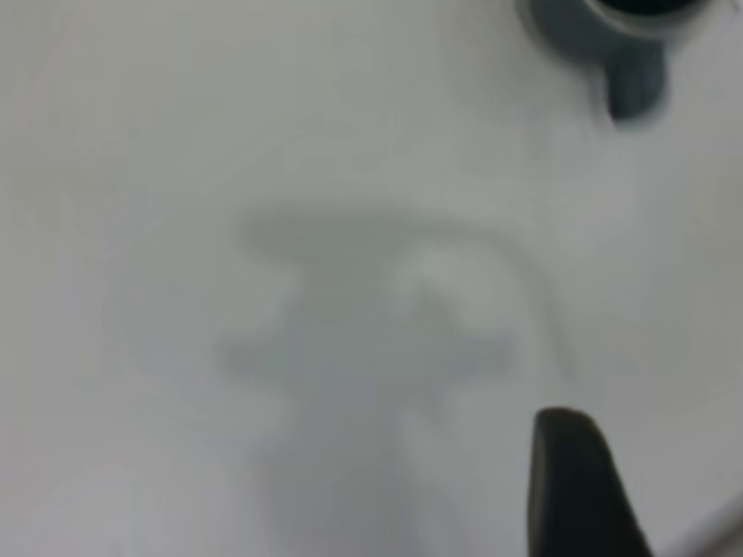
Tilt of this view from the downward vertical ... 5 deg
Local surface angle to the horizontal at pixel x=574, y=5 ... 87 deg
